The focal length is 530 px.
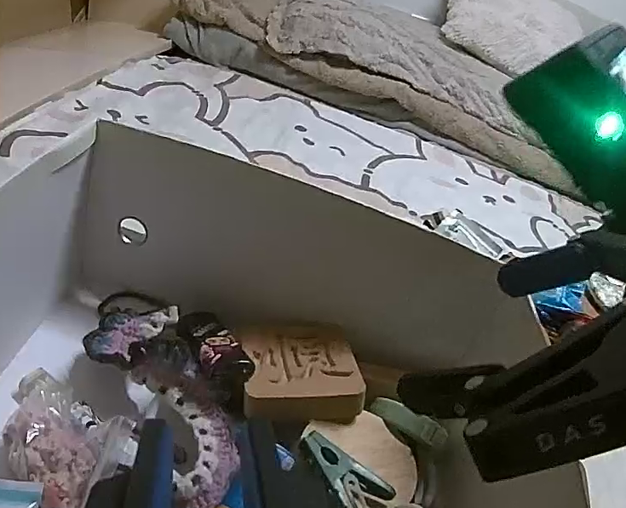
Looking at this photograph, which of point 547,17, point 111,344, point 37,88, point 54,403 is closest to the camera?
point 54,403

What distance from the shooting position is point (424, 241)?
0.289m

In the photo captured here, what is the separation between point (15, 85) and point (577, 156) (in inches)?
25.10

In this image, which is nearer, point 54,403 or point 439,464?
point 54,403

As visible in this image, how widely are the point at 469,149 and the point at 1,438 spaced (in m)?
0.943

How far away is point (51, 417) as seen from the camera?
0.216m

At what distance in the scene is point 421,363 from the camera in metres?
0.326

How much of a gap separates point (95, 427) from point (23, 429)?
0.037 metres

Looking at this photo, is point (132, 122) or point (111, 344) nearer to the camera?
point (111, 344)

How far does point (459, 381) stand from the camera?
0.599 ft

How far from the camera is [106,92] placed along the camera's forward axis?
24.30 inches

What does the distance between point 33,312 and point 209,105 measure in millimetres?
525

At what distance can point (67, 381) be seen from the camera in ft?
0.830

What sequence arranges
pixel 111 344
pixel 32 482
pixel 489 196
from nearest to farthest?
1. pixel 32 482
2. pixel 111 344
3. pixel 489 196

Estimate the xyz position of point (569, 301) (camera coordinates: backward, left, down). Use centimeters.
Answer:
(-52.4, -28.4, 4.4)

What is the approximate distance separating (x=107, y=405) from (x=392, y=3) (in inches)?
51.88

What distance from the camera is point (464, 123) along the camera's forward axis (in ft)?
3.176

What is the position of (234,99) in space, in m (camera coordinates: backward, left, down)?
(-0.781, 0.114, -0.241)

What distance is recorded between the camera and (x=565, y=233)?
78.7cm

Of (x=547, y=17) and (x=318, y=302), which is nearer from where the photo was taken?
(x=318, y=302)

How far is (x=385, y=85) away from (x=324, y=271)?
0.724 m

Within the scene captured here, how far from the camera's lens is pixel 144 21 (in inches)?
39.64

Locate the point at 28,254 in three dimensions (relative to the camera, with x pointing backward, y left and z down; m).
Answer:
(-0.237, 0.142, -0.002)
